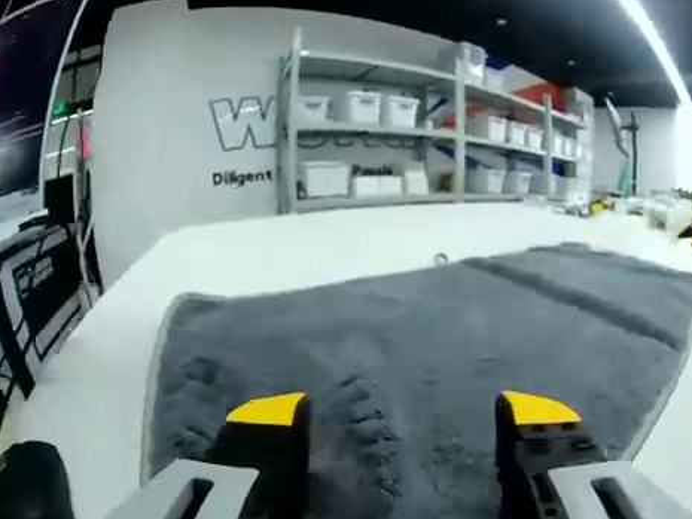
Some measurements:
(1) Please compare pixel (448,393) and the grey towel @ (423,348) and say which is nearer to the camera.
Solution: pixel (448,393)
(2) Give the depth of pixel (210,116) relative to the camera. Use m. A rough figure will do.
Solution: 2.4
(3) Is pixel (197,240) less than 0.3m out from the lens? Return a boolean.
Solution: False
(4) If you measured straight from pixel (197,240) to the grey towel @ (423,348) with a ruler, what would you get (m)? A rough figure will do.
Solution: 0.7
(5) camera to pixel (411,125) longer than camera to pixel (587,204)? Return a boolean.
Solution: True
(6) Estimate the distance that separates pixel (587,204) and pixel (210,116). Use m. A rough figure will do.
Solution: 2.7
